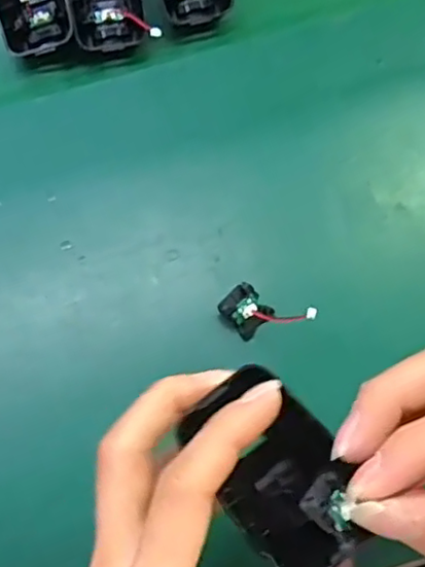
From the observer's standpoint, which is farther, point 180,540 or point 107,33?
point 107,33

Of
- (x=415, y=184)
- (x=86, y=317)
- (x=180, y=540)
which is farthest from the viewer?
(x=415, y=184)

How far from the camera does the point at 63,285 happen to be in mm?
339

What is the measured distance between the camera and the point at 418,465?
0.199 m

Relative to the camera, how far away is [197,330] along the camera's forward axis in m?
0.339

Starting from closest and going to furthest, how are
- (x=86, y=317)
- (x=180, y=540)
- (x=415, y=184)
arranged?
(x=180, y=540)
(x=86, y=317)
(x=415, y=184)

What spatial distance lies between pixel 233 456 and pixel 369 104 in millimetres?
246

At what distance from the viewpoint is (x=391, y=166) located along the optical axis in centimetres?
37.1

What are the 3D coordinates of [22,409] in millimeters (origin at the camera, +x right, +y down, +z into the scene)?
(-96, 63, 320)

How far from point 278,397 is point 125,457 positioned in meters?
0.057

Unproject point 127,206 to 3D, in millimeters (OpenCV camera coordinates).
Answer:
(-47, -42, 359)

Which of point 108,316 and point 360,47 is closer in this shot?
point 108,316

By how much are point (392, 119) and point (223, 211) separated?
0.359ft

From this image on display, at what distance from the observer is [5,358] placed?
1.068 ft

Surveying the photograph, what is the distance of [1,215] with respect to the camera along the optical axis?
350 millimetres

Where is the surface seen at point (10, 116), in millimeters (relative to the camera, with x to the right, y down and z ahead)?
(-115, -94, 366)

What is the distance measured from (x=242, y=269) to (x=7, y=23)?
200 mm

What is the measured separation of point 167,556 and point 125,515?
1.05 inches

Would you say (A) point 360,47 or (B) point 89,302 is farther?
(A) point 360,47

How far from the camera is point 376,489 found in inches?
7.91

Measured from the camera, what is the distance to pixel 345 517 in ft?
0.676

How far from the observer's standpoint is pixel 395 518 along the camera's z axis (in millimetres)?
200

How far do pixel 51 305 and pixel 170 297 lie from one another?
0.204ft
